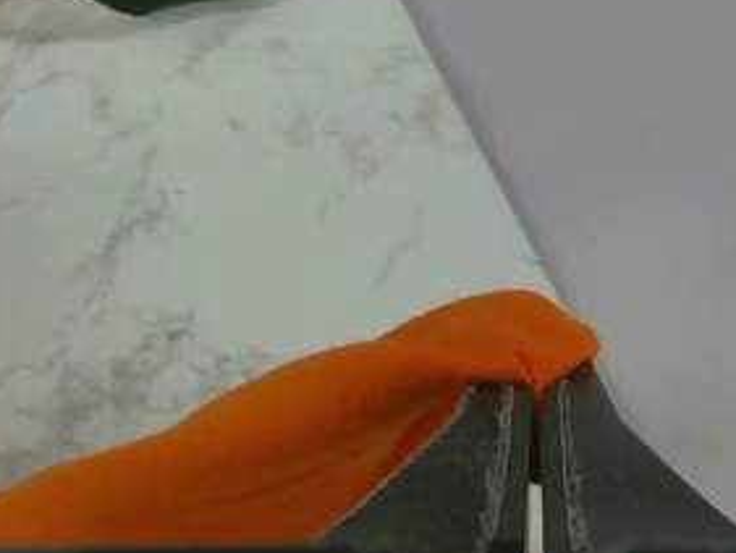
how far away is the spot at pixel (504, 14) from the camera in this shot
(Unit: cm) Leave out the unit. -> 69.7
From the camera, how far is the spot at pixel (517, 121) (cm)? Leave out the unit. -> 71.9
Looking at this photo, what's the depth of the spot at pixel (449, 19) (cm)? Leave out the unit. -> 74.5
Estimate the distance between the camera and the spot at pixel (145, 22). (Unit: cm) Leave out the unit. -> 67.1
From the viewpoint of this shot, is the spot at pixel (205, 24) under 150 centimeters away? Write 1 for yes and 0 for no. -> 1
Give me the range from the camera to the spot at pixel (627, 399). (Unit: cm) Leave out the unit. -> 71.9
